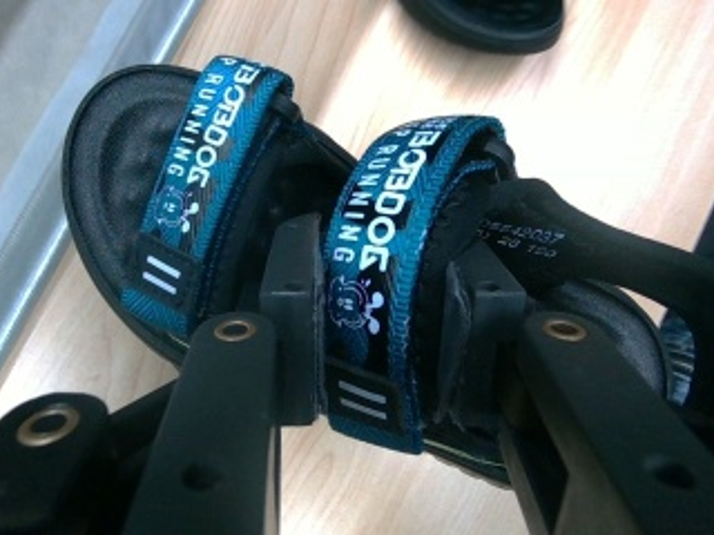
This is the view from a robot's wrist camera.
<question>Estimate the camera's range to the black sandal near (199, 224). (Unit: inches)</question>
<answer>4.4 inches</answer>
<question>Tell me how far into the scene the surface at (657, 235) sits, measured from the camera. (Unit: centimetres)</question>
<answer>27.1 centimetres</answer>
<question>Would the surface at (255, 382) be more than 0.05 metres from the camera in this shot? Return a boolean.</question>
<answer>true</answer>
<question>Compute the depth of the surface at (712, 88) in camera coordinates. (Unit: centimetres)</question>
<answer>28.1 centimetres</answer>
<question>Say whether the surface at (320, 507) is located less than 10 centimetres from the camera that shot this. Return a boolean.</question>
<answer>false</answer>
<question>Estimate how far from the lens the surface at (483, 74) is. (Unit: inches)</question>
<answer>10.6 inches</answer>
